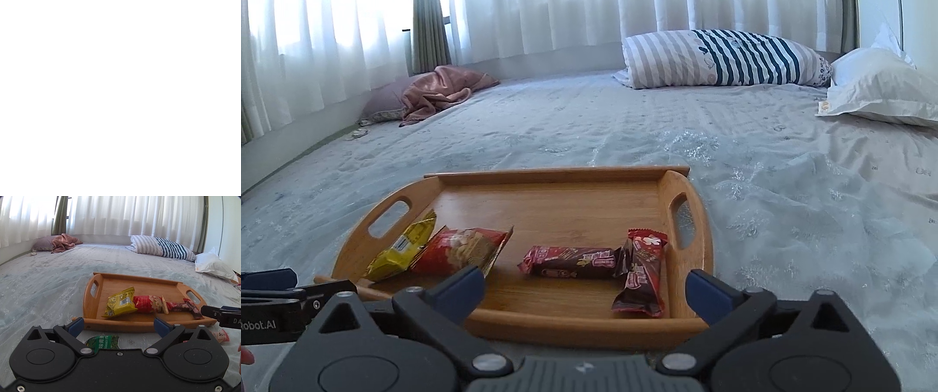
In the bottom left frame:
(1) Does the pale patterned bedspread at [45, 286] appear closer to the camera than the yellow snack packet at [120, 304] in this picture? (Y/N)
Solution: N
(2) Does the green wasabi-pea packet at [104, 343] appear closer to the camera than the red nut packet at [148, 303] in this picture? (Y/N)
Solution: Y
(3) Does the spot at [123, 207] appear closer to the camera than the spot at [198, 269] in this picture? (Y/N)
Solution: N
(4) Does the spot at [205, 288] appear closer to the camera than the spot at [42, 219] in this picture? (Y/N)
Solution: Y
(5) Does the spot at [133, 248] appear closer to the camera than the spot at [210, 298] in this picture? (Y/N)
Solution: N
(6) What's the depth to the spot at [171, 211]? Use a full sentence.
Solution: Measured from the camera, the spot at [171, 211] is 50 inches away.
